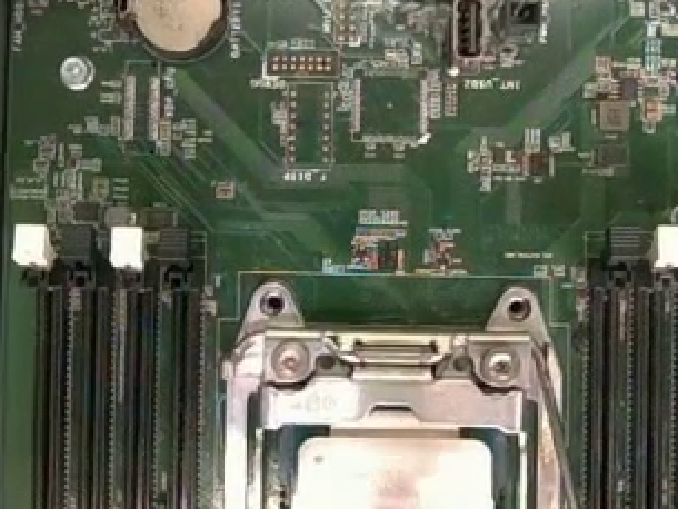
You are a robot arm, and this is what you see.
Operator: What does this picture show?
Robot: It shows a green circuit board with a processor held in a metal socket frame, black memory slots on both sides, and a round coin battery near the top.
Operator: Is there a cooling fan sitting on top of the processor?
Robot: No, there isn't.
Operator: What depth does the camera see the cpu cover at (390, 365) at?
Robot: 7.7 inches
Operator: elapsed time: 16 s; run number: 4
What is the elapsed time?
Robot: The elapsed time is 16 s.
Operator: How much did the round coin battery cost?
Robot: The photo can't show that.
